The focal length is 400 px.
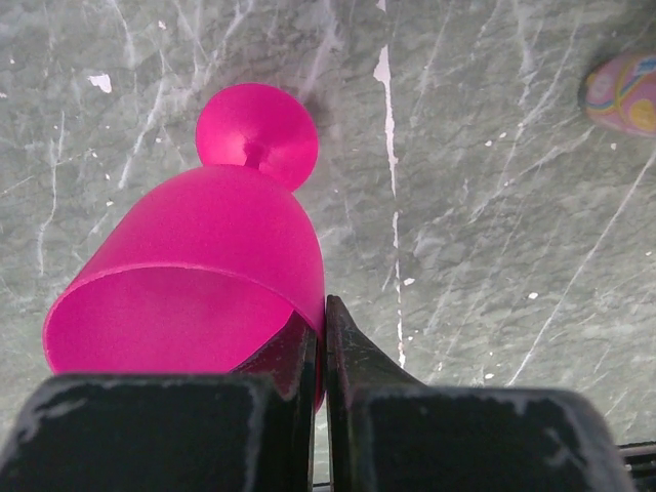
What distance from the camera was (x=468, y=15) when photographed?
24.3cm

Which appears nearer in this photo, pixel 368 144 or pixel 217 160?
pixel 217 160

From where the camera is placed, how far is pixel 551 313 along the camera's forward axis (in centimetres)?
35.2

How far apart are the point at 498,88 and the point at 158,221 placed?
243 millimetres

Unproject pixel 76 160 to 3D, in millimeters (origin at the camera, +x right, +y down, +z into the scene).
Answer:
(-171, -60, 271)

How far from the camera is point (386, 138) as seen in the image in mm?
275

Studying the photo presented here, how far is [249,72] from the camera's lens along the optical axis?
0.251 metres

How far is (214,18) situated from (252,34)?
0.023 meters

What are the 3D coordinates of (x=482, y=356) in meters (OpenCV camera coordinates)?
(0.145, 0.100, 0.371)

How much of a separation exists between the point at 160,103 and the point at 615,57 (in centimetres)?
28.8

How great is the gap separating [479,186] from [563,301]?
14.3 centimetres

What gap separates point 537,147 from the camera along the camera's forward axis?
283 millimetres

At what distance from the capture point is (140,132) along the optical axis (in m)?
0.265

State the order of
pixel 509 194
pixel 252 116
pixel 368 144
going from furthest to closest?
1. pixel 509 194
2. pixel 368 144
3. pixel 252 116

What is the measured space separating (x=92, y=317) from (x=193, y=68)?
18.0 cm

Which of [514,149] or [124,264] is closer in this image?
[124,264]

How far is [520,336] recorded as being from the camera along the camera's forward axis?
1.191ft

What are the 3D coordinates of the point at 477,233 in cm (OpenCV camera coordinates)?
(11.7, -1.2, 31.2)

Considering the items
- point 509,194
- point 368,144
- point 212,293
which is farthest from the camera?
point 509,194

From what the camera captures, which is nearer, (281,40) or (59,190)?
(281,40)

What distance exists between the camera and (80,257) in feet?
0.999

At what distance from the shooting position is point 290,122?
22.8 centimetres

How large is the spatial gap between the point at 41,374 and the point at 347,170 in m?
0.327
